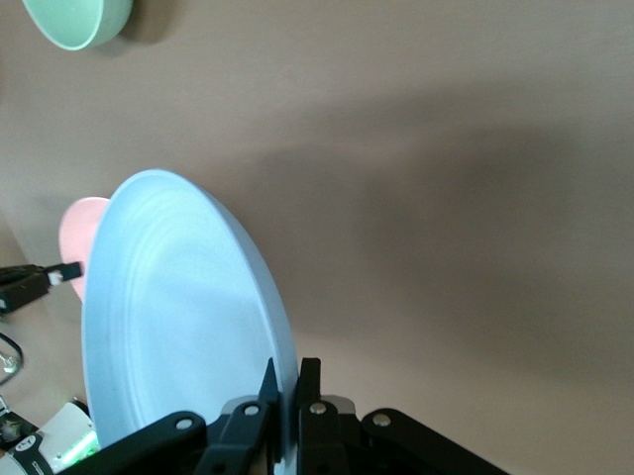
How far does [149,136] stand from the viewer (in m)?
0.448

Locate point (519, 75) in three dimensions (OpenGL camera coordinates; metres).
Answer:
(0.127, 0.104, -0.241)

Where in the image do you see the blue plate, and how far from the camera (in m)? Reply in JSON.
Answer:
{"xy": [179, 328], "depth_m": 0.218}

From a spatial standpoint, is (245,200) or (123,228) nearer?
(123,228)

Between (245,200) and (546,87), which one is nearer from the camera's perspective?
(546,87)

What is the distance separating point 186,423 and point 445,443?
71 mm

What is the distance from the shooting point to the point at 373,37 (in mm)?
276

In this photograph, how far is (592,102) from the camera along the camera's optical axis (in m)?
0.232

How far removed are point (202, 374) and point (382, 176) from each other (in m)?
0.200

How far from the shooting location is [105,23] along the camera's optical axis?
1.190ft

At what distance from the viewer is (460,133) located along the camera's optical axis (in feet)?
0.906

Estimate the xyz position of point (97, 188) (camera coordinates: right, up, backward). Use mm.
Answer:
(-316, 72, -542)

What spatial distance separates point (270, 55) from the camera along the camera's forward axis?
325 millimetres

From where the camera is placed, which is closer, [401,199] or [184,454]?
[184,454]

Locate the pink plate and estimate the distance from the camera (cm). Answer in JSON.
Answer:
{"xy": [80, 231], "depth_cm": 54.6}

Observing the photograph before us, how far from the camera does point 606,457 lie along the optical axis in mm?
304

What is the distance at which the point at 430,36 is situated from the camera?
0.257 meters

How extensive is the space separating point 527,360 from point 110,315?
1.023 feet

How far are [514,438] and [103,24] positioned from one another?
0.542 m
